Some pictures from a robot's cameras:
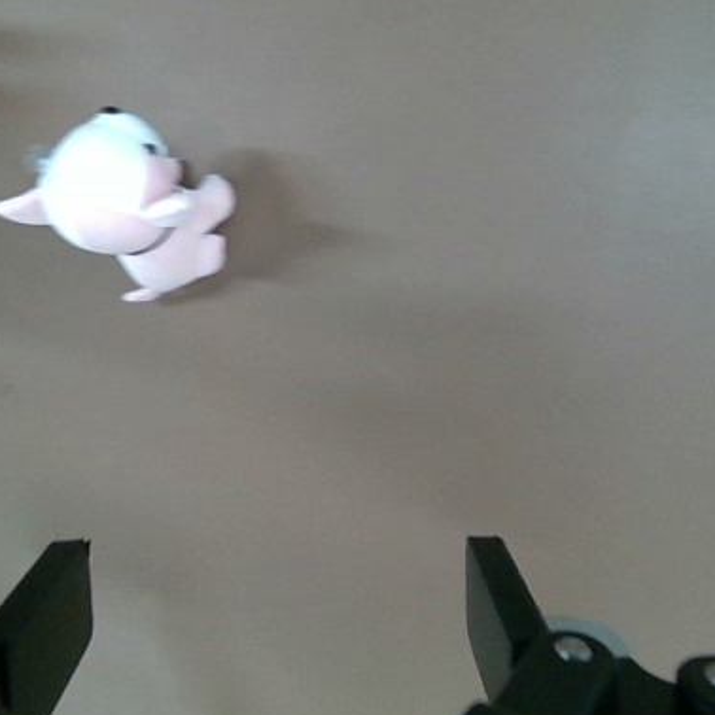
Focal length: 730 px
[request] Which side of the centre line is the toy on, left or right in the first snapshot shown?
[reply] left
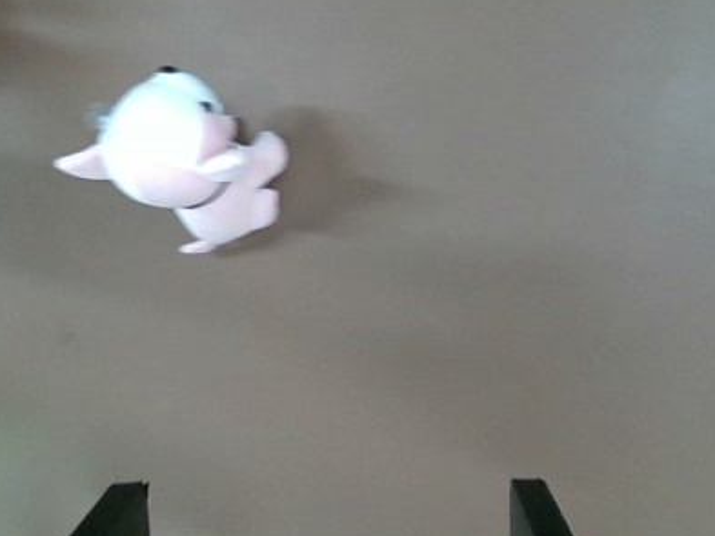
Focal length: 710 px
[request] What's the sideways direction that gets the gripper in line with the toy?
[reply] left
